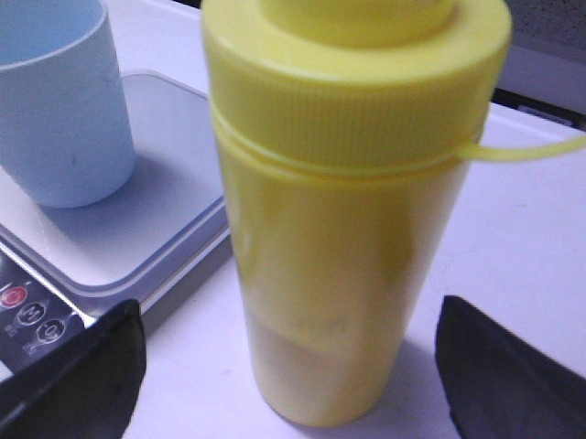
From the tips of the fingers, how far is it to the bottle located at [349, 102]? About 2.6 inches.
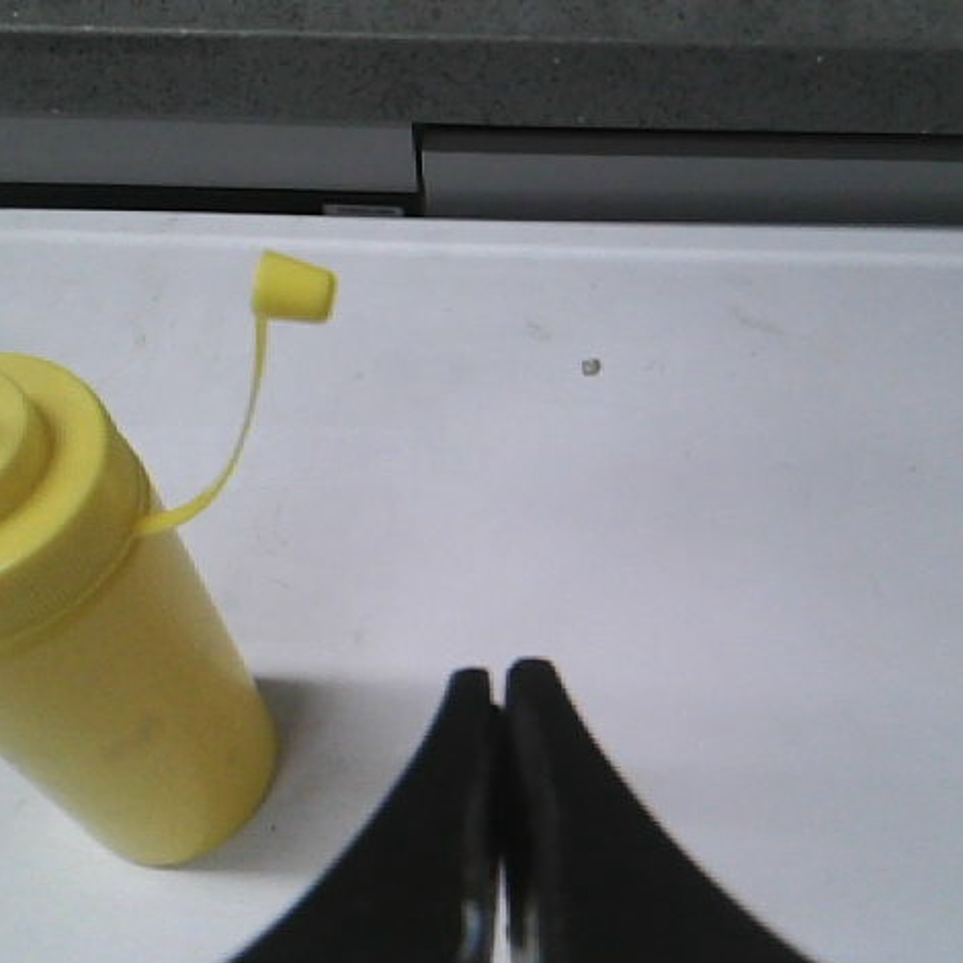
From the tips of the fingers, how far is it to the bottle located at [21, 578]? About 4.4 inches.
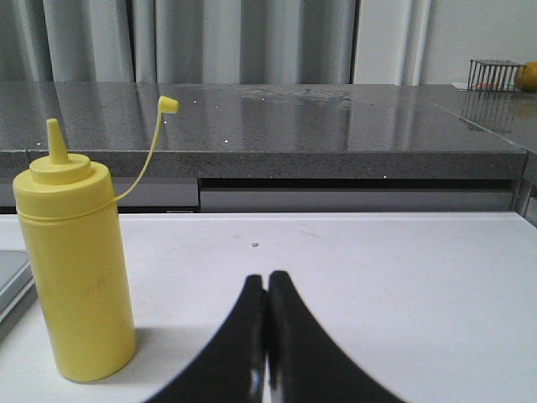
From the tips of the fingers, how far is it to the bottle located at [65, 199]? About 7.9 inches.
